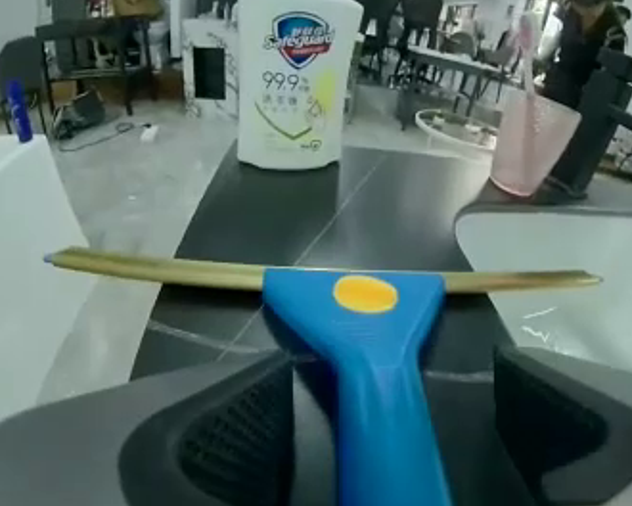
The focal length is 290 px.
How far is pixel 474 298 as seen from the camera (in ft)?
0.55

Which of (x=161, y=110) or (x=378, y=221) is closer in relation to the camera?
(x=378, y=221)

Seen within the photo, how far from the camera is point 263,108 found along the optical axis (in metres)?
0.22

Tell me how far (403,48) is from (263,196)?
3327 mm

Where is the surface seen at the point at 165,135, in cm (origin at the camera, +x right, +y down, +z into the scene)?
(-130.1, -93.4, 230.8)

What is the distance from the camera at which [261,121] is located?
0.23 meters

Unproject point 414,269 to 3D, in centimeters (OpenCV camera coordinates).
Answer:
(6.6, 1.2, 19.1)

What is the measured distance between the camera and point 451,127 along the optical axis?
1.54m

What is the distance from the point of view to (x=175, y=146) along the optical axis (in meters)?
2.16

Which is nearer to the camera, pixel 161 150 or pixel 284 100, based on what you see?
pixel 284 100

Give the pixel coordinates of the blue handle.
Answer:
(368, 455)

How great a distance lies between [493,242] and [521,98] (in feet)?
0.50

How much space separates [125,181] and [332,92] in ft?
6.75

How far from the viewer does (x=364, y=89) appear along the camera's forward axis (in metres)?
2.98

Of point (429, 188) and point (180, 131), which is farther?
point (180, 131)

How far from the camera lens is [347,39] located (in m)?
0.19

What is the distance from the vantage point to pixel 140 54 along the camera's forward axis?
8.857ft

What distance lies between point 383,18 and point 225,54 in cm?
163.1
